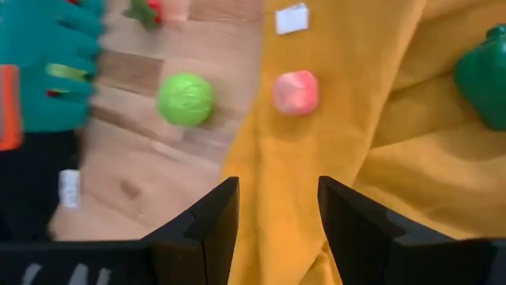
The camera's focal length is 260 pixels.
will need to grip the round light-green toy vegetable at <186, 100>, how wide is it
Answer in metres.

approximately 0.050 m

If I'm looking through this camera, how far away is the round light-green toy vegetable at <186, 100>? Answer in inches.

approximately 8.5 in

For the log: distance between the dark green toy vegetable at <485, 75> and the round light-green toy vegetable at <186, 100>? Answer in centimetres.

approximately 19.8 cm

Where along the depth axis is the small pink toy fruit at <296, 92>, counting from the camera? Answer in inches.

approximately 6.8 in

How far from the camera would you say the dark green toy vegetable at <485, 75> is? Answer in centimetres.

approximately 13.5 cm

